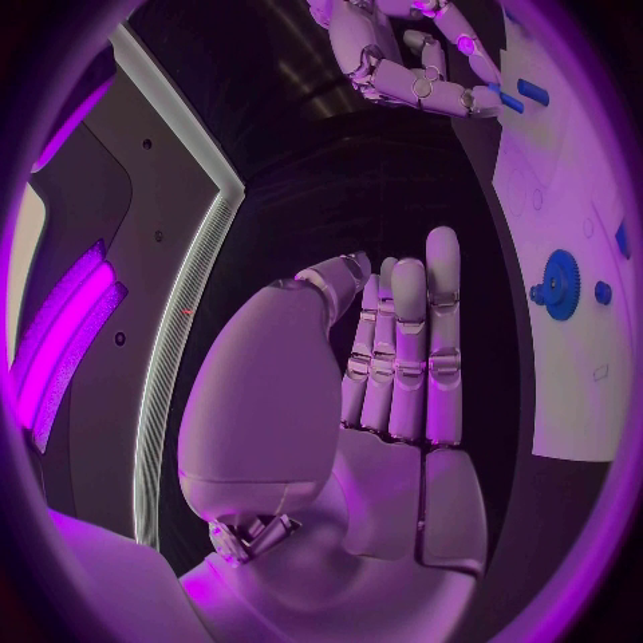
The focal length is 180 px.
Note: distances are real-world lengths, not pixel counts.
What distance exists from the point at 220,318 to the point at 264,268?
1.330 feet

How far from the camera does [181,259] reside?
43.60 inches

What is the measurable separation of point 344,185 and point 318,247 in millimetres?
368

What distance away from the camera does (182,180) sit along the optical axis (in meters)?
1.050

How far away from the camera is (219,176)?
1305 mm

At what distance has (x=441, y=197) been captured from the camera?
67.9 centimetres

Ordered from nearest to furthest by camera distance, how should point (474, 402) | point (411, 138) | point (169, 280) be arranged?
point (474, 402) → point (411, 138) → point (169, 280)

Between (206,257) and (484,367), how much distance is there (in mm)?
1752

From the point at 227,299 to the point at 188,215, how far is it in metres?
0.731

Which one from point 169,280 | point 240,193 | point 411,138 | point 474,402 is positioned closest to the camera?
point 474,402

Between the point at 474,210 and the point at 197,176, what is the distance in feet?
6.435

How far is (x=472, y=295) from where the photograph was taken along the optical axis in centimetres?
52.1

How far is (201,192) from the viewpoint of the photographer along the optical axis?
1.197 metres

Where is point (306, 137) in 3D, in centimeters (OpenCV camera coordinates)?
(-14.0, -117.9, 115.5)

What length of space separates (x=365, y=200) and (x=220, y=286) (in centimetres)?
106.4

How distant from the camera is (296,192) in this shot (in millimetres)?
1109

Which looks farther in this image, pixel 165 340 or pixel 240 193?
pixel 240 193

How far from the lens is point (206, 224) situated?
4.083 feet

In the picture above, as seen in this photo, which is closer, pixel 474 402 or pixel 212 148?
pixel 474 402

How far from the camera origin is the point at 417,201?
72.9cm

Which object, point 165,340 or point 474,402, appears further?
point 165,340

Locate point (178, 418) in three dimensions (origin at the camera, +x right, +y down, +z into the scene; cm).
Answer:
(-101.4, 54.2, 95.9)

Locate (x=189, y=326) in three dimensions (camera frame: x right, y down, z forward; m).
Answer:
(-1.010, 0.025, 1.146)
